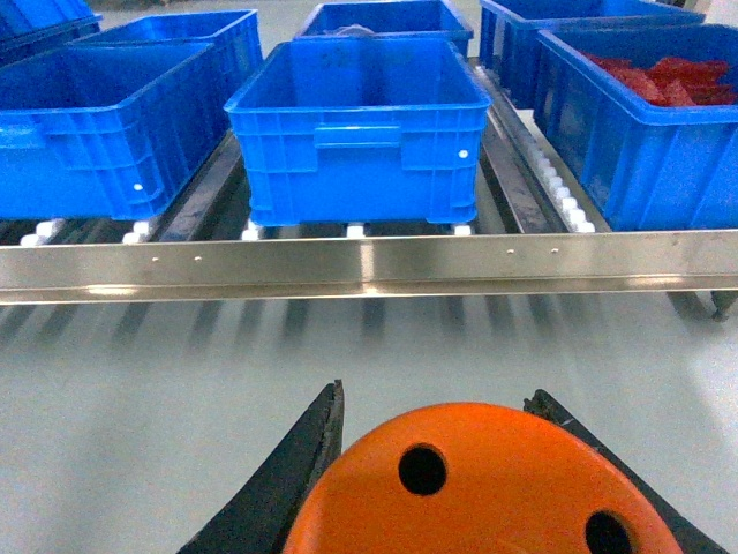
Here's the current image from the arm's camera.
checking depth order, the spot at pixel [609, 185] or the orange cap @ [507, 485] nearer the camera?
The orange cap @ [507, 485].
